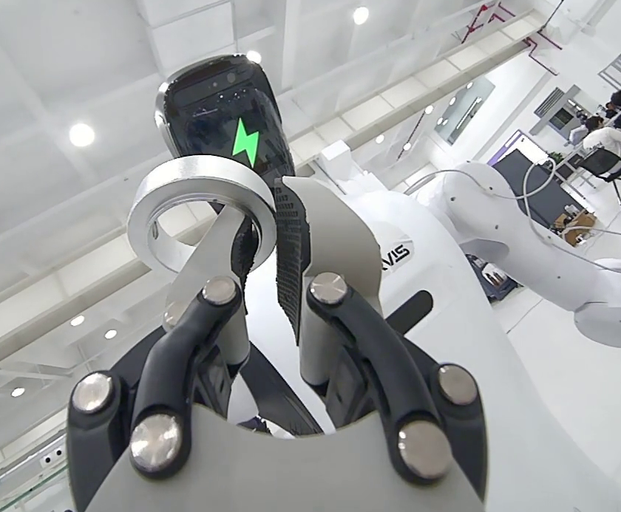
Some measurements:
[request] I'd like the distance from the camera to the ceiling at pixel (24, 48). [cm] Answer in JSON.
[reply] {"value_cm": 219.5}
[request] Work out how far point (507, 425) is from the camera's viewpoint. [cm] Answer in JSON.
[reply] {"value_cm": 35.0}
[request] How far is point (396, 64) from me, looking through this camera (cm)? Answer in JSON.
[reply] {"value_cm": 488.3}
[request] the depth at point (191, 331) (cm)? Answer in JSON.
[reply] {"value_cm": 8.1}
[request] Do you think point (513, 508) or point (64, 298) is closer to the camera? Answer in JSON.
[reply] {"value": "point (513, 508)"}
